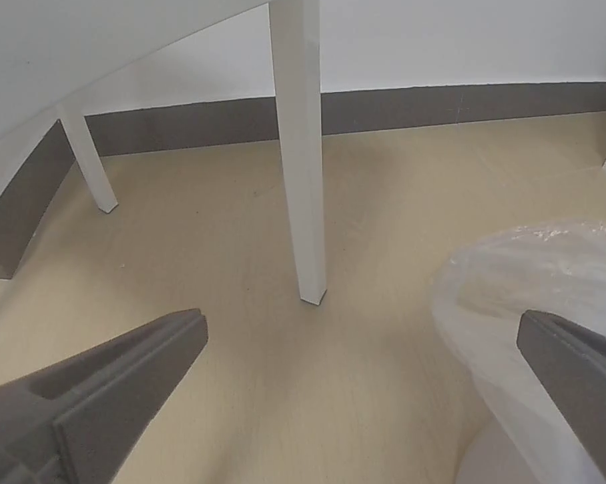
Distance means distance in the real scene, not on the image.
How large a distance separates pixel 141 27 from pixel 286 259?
400mm

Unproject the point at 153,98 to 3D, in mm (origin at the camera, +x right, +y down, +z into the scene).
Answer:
(-274, -240, 563)

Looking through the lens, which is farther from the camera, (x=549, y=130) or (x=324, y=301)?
(x=549, y=130)

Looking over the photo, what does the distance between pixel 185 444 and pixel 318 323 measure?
19.6 cm

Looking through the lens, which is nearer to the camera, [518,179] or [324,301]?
[324,301]

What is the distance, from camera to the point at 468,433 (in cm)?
32.2

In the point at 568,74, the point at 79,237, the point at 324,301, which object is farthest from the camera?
the point at 568,74

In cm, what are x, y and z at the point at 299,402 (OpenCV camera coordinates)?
(-0.7, 16.9, 36.4)

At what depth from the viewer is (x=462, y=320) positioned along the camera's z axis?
39.7cm

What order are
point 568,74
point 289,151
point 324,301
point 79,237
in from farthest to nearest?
point 568,74 > point 79,237 > point 324,301 > point 289,151

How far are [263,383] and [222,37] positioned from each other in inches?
19.47

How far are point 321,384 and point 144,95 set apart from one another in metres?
0.54

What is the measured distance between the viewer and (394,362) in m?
0.38

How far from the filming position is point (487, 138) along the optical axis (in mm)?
625

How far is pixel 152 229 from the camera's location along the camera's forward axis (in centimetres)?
52.2

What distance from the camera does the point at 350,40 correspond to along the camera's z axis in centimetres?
50.8

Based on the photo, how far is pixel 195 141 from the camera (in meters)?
0.63

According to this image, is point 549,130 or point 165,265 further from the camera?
point 549,130

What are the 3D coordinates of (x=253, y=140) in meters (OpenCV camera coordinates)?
(-0.099, -0.191, 0.645)

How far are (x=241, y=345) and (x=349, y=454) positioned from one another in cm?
16.5

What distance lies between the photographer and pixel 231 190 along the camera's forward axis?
1.871 feet

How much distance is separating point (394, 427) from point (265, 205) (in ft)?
1.16

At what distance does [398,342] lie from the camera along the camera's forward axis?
0.40 meters
